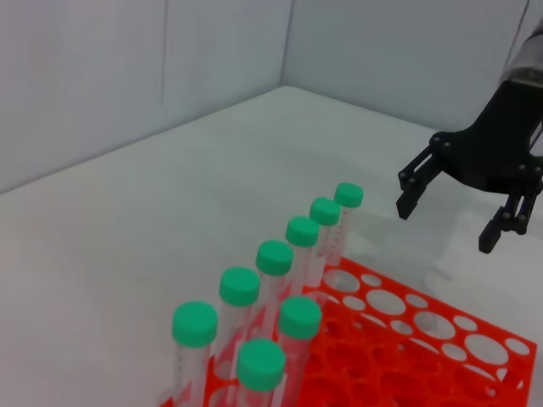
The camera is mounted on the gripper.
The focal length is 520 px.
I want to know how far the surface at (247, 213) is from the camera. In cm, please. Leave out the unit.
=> 56.7
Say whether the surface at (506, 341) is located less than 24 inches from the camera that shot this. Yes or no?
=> yes
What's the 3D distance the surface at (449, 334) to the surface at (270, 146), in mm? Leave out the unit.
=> 389
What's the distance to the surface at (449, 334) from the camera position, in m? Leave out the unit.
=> 0.439
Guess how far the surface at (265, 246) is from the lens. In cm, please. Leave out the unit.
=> 29.8
